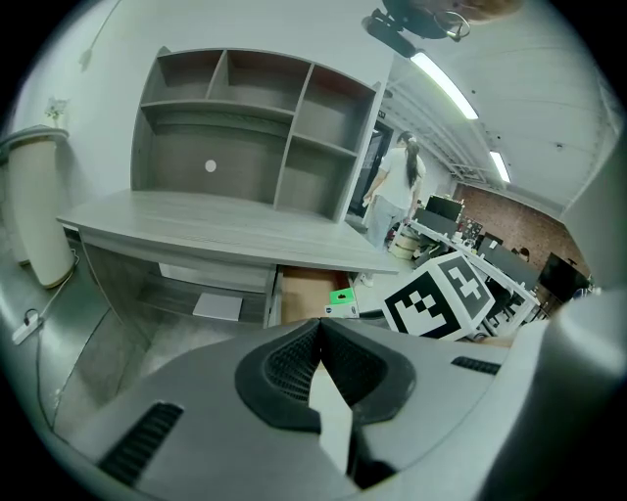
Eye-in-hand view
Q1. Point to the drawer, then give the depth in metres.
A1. column 304, row 292, 0.382 m

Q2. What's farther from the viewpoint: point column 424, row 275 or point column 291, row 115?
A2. Point column 291, row 115.

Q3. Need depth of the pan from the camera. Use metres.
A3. No pan in view, so I can't say.

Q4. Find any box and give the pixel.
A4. column 342, row 301

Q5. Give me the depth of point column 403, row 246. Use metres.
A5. ~2.680 m.

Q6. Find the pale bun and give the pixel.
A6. I can't find the pale bun in this picture.

